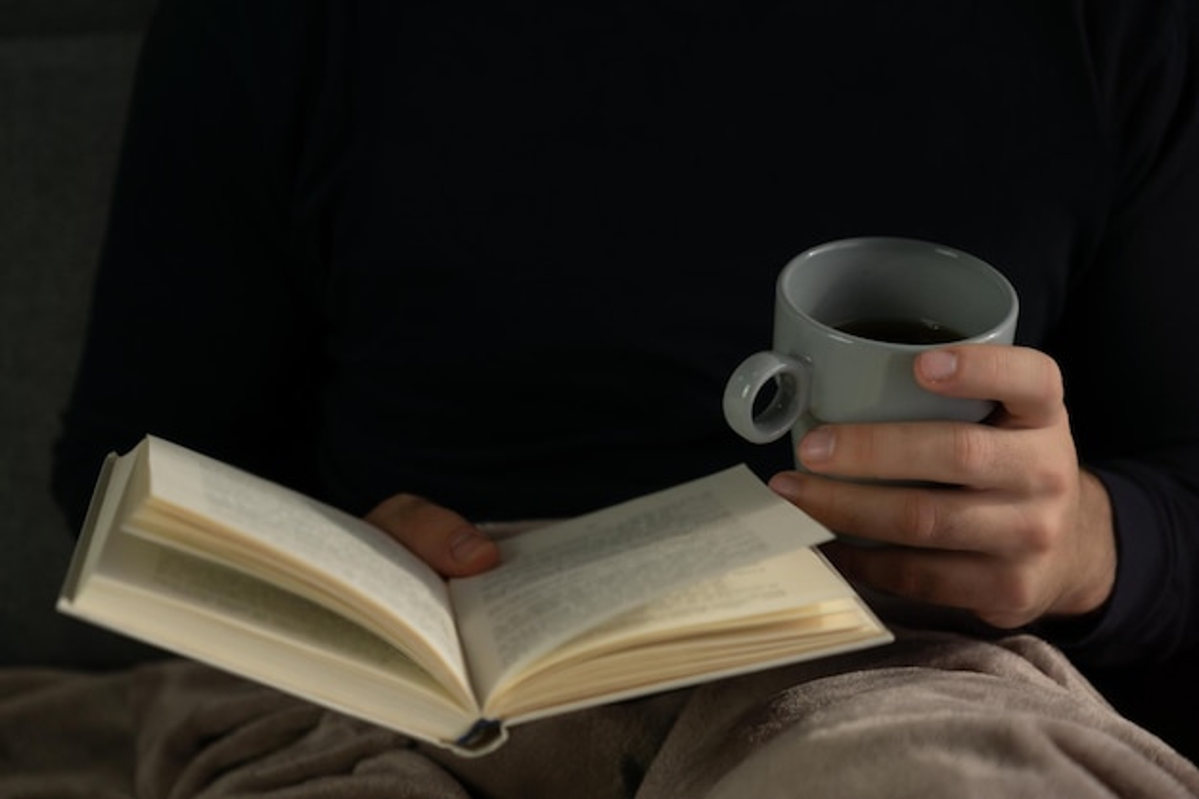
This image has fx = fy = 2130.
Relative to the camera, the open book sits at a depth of 26.4 inches.
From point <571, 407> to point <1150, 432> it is 9.4 inches.
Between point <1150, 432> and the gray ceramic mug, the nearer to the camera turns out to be the gray ceramic mug.
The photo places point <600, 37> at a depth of 32.9 inches.
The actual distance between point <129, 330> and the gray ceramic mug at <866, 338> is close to 12.6 inches.
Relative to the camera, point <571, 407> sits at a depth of 34.4 inches.
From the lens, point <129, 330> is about 34.3 inches away.
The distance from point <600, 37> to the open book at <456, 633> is 10.8 inches.
